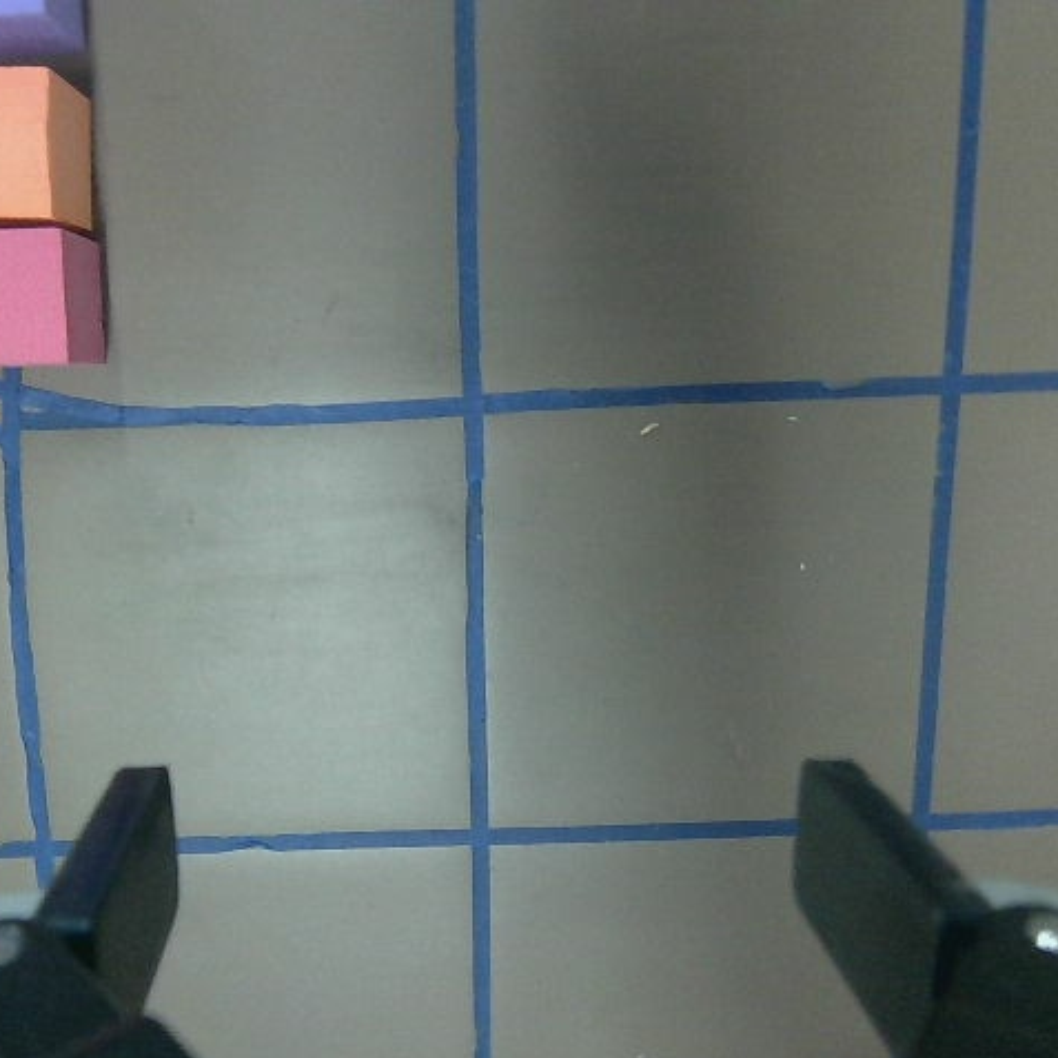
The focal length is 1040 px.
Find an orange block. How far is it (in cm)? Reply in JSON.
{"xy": [5, 131], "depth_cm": 44.5}
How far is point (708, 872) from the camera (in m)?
0.57
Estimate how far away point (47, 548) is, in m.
0.54
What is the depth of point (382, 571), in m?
0.54
